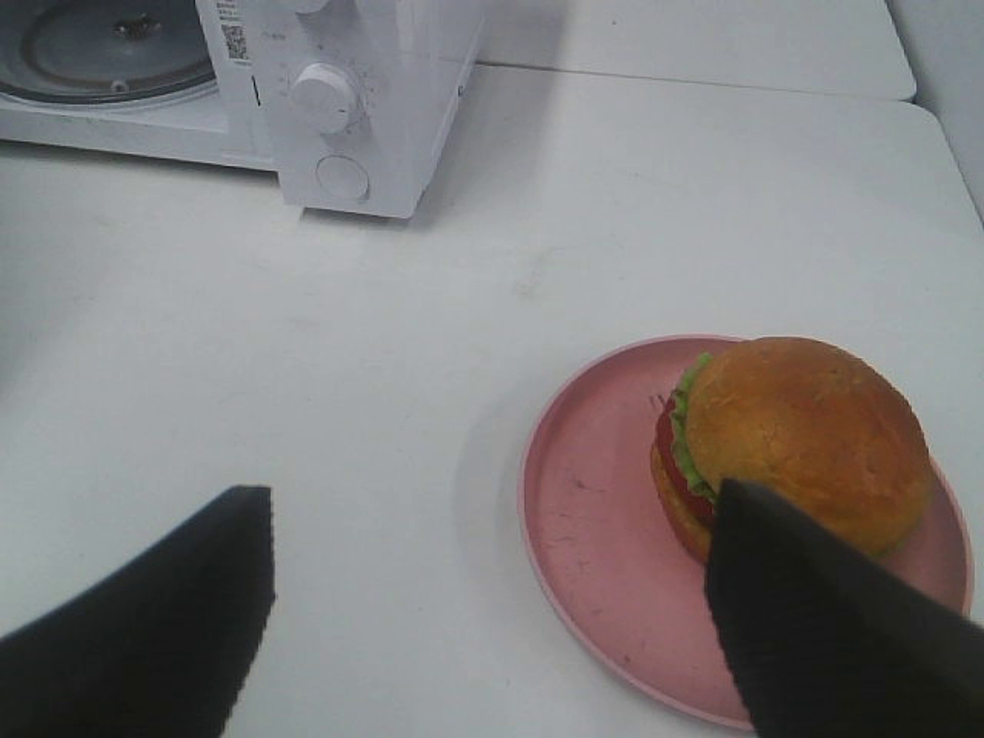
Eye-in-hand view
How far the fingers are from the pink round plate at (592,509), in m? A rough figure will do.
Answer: Approximately 0.29 m
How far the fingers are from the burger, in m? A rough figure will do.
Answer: Approximately 0.23 m
